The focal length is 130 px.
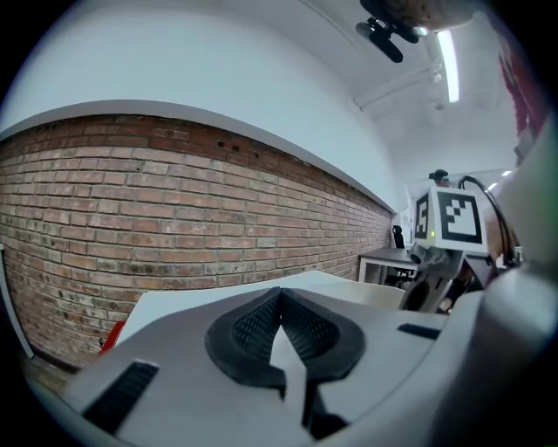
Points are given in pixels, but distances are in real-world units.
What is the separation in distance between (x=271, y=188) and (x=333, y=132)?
2.521ft

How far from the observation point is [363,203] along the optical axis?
144.9 cm

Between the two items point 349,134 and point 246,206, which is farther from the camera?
point 349,134

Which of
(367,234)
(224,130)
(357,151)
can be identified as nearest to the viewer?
(224,130)

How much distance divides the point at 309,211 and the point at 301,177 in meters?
0.240

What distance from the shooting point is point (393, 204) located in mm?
2051

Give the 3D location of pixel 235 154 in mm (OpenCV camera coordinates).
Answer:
(-221, -356, 615)

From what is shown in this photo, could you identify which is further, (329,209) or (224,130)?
(329,209)

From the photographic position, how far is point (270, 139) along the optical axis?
62.4 cm

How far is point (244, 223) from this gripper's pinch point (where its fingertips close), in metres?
0.558

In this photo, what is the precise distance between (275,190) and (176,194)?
50.3 cm

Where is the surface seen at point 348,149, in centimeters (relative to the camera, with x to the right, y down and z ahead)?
(64.0, -67.9, 104.3)

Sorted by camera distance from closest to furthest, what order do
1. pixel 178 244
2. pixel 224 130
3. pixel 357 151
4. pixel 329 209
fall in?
pixel 178 244 < pixel 224 130 < pixel 329 209 < pixel 357 151

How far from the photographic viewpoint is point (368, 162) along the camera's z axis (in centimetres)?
133.1

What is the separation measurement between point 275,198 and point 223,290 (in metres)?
0.531

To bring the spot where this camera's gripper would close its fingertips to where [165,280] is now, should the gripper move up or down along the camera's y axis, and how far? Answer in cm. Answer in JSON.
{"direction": "down", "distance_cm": 18.9}

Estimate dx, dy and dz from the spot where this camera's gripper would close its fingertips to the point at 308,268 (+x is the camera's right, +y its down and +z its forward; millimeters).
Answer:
(196, 262, 771)

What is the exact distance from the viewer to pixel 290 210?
31.64 inches

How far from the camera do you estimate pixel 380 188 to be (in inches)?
60.72

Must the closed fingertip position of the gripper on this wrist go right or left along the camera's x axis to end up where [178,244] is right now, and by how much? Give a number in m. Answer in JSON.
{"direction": "left", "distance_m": 0.428}

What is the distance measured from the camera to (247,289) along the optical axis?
0.489 meters

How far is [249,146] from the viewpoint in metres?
0.656

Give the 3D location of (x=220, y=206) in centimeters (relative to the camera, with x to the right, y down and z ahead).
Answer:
(-26.9, -7.7, 57.3)

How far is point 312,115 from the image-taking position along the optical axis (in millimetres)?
782

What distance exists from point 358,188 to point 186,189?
145.2cm

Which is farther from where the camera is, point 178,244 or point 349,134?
point 349,134

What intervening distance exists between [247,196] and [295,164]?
41.8cm
